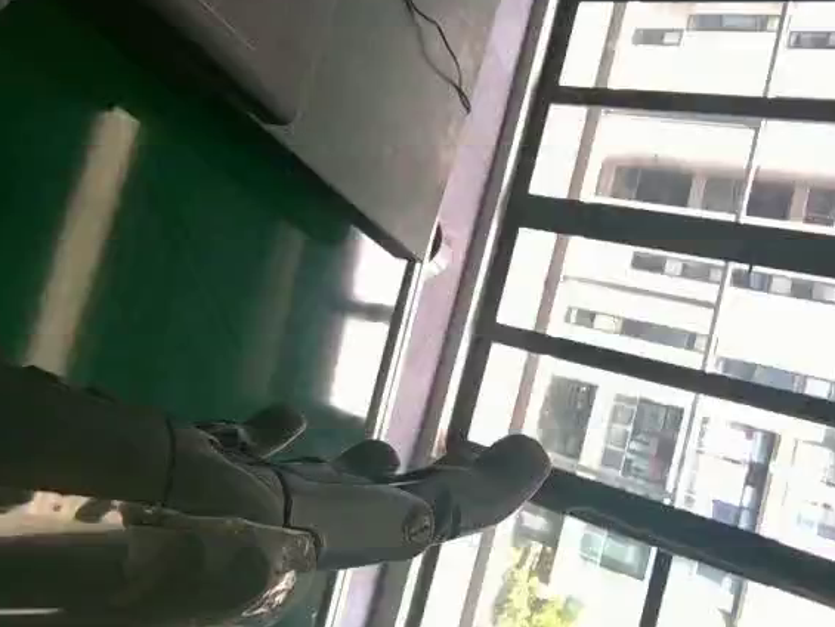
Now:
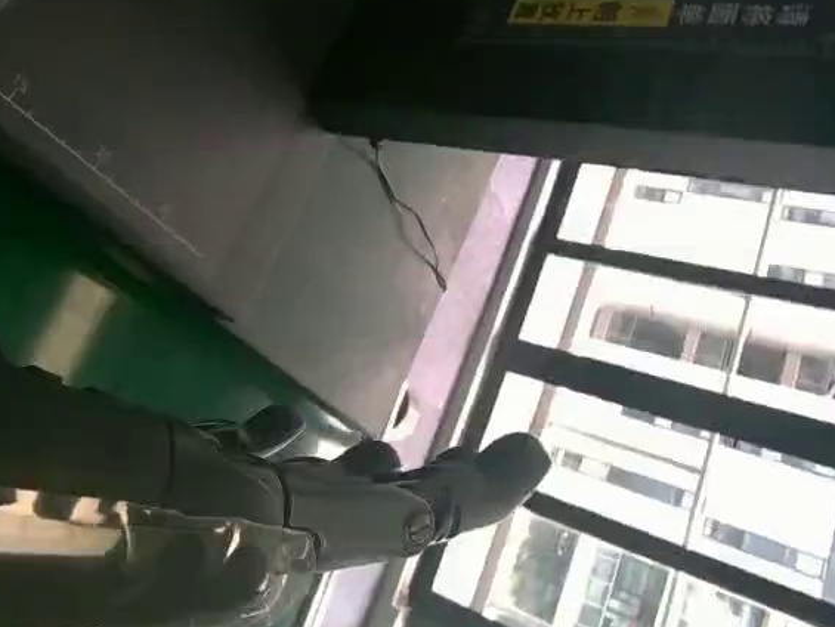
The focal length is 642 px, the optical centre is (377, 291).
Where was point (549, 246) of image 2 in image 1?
[551, 94]
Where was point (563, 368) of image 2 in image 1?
[574, 220]
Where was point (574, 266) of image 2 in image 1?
[577, 114]
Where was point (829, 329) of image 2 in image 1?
out of view
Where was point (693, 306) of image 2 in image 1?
[699, 149]
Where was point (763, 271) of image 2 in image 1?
[772, 94]
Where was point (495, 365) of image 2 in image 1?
[508, 222]
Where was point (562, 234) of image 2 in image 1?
[563, 81]
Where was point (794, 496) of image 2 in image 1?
[802, 330]
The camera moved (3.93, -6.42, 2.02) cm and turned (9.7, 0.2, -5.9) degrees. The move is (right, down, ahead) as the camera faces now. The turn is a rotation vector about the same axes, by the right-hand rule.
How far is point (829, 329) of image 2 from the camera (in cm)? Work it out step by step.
Same point in image 1: out of view, so can't triangulate
Depth by eye ≈ 246.3 cm
